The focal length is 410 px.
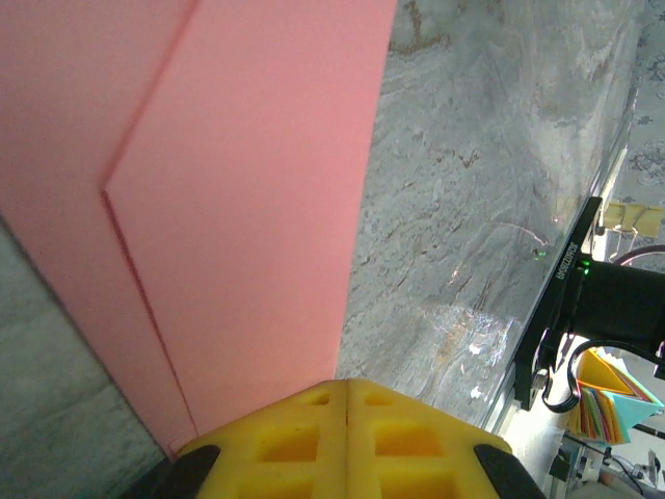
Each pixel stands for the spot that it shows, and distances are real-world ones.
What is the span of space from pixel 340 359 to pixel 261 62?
66mm

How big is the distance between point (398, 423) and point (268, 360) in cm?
2.6

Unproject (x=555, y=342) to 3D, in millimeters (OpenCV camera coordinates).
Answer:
(153, 65, 283)

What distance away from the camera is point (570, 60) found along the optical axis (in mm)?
206

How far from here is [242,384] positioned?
72 mm

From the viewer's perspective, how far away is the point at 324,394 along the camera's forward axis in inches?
3.22

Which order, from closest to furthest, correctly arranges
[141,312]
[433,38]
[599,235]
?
[141,312] → [433,38] → [599,235]

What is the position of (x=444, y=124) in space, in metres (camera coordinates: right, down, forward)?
(0.029, -0.035, 0.112)

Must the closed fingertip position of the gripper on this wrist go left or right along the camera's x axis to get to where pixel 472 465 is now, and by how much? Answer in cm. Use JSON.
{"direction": "right", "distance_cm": 1.8}

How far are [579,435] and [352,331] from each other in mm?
744

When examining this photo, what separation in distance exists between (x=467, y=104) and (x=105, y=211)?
0.346 ft

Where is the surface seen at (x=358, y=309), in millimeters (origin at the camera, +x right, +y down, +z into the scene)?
(5, 14, 99)

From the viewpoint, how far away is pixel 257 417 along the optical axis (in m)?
0.073

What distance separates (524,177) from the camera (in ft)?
0.605

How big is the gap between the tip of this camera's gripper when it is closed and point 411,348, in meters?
0.042

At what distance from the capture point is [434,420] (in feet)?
0.231

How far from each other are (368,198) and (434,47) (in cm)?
4.3

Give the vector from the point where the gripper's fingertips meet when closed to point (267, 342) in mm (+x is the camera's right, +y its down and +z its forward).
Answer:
(-14, -18, -18)

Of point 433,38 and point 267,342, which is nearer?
point 267,342

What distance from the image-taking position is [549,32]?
168 mm

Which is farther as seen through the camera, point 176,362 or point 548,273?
point 548,273

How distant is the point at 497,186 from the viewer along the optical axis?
0.159 metres

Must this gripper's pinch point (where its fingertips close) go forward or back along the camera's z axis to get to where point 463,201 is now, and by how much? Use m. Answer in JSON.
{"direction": "forward", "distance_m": 0.042}

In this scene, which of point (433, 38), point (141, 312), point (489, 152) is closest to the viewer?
point (141, 312)

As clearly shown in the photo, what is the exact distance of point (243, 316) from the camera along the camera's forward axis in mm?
69

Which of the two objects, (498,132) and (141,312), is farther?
(498,132)

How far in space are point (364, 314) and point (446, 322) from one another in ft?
0.190
